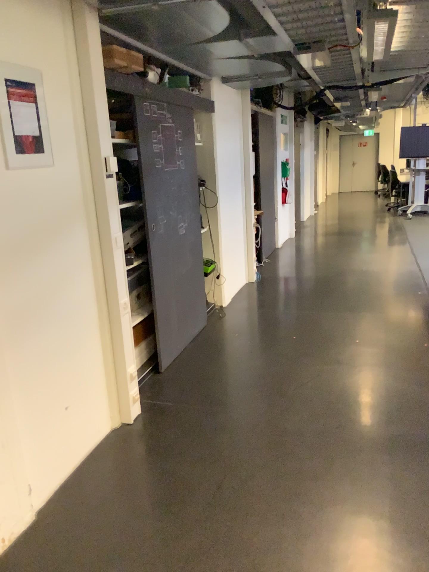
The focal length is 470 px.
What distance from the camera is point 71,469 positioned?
2.38 meters

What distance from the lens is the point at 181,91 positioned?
371 centimetres

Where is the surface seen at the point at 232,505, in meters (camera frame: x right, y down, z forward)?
(0.08, 0.98, 2.09)

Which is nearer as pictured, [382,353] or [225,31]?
[225,31]

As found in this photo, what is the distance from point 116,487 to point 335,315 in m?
2.79

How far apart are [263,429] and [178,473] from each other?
0.57 meters

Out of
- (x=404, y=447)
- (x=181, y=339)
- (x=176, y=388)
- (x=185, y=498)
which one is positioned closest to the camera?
(x=185, y=498)

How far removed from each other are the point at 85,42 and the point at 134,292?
159cm

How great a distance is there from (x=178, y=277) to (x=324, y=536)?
7.49 ft

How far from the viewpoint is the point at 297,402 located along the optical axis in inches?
115

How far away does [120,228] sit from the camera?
3.34 meters

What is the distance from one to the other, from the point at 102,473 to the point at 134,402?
1.77ft

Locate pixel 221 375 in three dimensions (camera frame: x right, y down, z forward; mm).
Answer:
(41, 644, 3350)

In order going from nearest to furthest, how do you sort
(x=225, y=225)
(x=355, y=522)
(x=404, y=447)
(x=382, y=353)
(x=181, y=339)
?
(x=355, y=522)
(x=404, y=447)
(x=382, y=353)
(x=181, y=339)
(x=225, y=225)

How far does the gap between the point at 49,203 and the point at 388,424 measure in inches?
83.4

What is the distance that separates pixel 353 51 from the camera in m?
2.99

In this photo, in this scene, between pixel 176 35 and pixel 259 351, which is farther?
pixel 259 351

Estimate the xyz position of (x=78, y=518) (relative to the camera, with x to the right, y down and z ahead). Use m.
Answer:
(-0.60, 1.02, 2.06)

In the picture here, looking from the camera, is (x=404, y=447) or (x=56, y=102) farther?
(x=404, y=447)

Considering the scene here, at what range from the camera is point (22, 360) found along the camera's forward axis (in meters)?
2.02

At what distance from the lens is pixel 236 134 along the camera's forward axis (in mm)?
4969

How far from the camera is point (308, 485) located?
2189 mm

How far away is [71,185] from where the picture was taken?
2.33 metres
